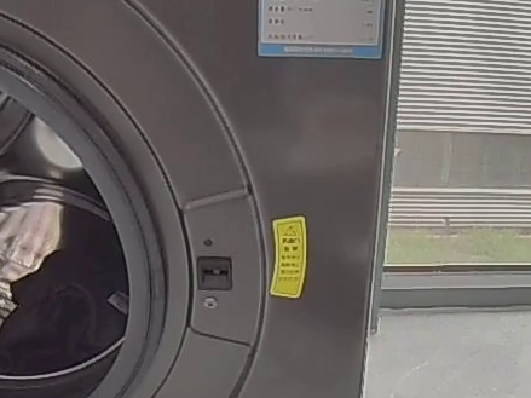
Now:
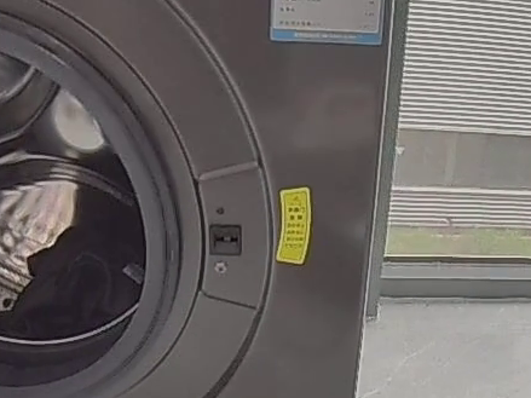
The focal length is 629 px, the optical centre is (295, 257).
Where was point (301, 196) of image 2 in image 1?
[296, 226]
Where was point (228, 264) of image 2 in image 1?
[218, 299]
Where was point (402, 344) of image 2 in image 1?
[404, 357]
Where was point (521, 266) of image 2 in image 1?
[524, 274]
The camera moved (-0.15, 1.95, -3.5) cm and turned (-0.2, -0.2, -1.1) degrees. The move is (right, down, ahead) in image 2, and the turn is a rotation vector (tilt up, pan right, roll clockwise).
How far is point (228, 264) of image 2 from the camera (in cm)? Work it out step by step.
In image 1: (218, 299)
Lens distortion: small
Without the rotation = (218, 299) rotated by (0.2, 0.2, 1.1) degrees = (219, 295)
Shift in y = 295 − 264 = 31 px
Pixels from centre = 295 − 257 = 38 px
Depth = (focal length × move down − pixels from centre × move ahead) / shift = (629 × 1.95 − 38 × (-3.5)) / 31 = (1226.55 − (-133)) / 31 = 1359.55 / 31 = 43.9 cm
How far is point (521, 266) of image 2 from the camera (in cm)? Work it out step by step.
In image 1: (524, 274)
Lens distortion: too large to triangulate
Estimated depth ≈ 130.3 cm
